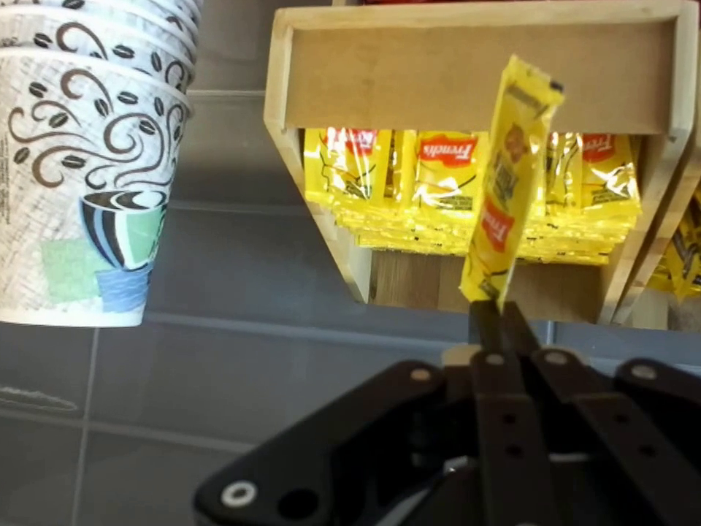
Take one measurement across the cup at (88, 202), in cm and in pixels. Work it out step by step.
Actual span ≈ 11.5 cm
Endpoints: (88, 57), (88, 326)
Span in pixels = 326 − 57 = 269 px
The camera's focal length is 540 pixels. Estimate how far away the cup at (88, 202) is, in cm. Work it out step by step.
Depth = focal length × actual span ÷ span in pixels = 540 × 11.5 ÷ 269 = 23.1 cm
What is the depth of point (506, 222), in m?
0.145
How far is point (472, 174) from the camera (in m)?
0.234
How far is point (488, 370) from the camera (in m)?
0.122
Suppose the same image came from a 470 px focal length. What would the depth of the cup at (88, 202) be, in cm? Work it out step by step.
Depth = focal length × actual span ÷ span in pixels = 470 × 11.5 ÷ 269 = 20.1 cm
